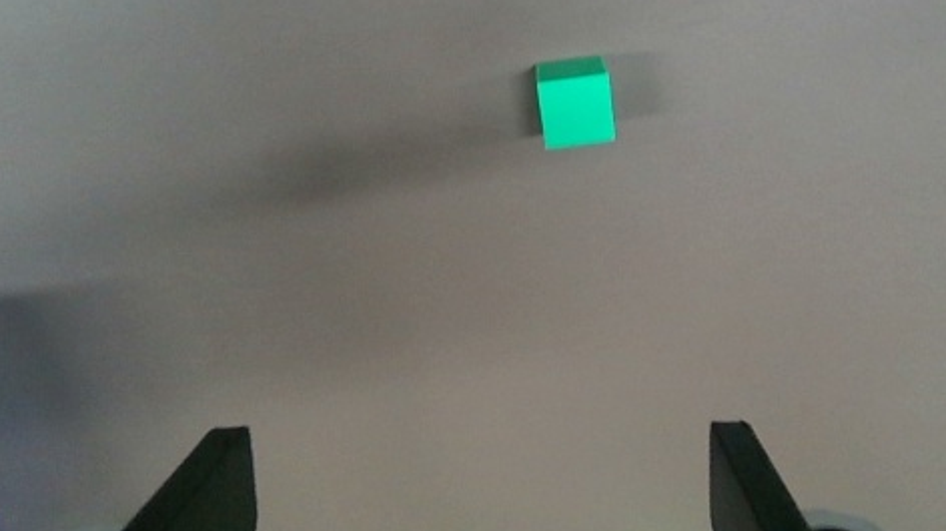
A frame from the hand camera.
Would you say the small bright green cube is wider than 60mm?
No.
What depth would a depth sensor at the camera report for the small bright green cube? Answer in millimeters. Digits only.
380
